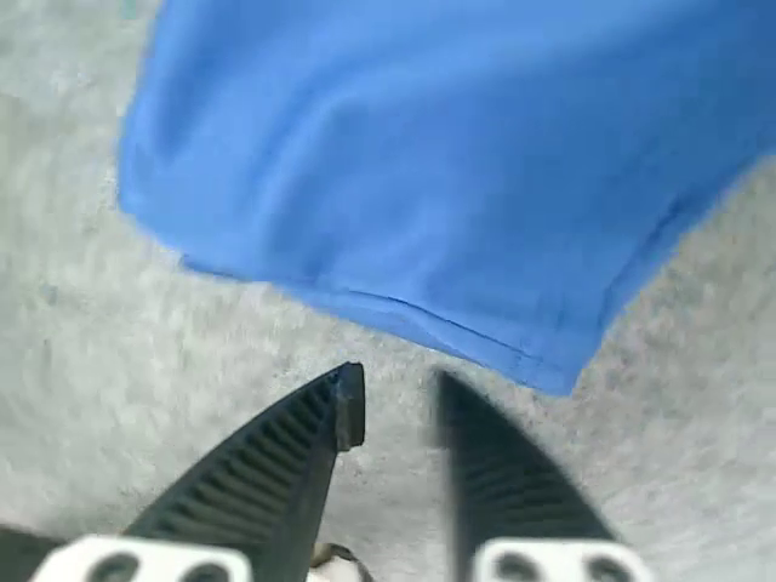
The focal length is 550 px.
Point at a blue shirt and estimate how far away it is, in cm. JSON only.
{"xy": [461, 157], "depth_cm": 17.8}
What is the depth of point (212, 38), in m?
0.17
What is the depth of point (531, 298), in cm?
20.0
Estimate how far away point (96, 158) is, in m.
0.18
